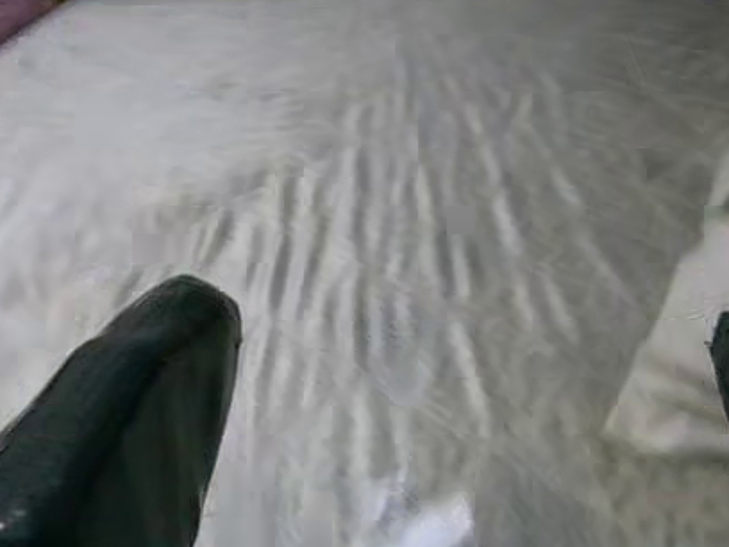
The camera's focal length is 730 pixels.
Of point column 519, row 288 and point column 581, row 422, the more remote from the camera is point column 519, row 288.
Straight-line distance, point column 254, row 424 to point column 611, row 295: twelve inches.
The distance from the camera to point column 109, row 385 is three inches.
